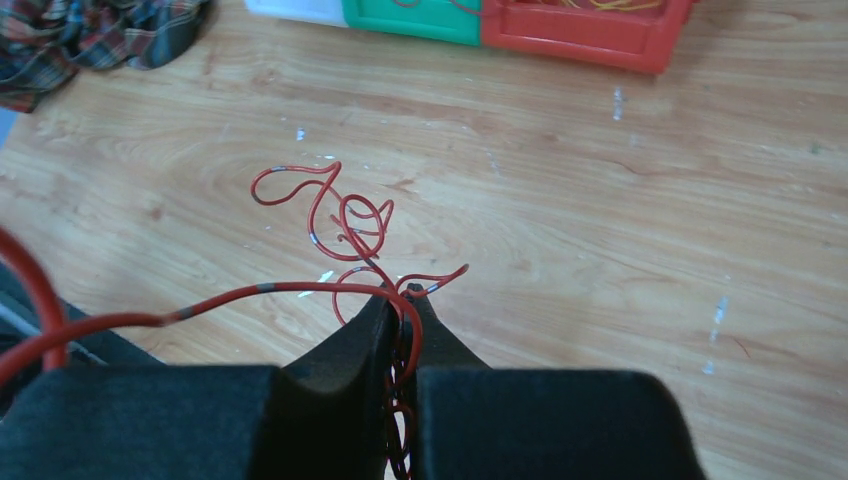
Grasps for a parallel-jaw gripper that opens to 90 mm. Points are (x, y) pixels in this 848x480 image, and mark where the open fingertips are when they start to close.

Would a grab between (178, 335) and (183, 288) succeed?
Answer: No

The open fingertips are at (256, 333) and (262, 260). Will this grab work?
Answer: Yes

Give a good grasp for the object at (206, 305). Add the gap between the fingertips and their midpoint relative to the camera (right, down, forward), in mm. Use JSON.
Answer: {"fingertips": [[266, 314], [267, 273]], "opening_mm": 33, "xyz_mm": [-121, 44, 337]}

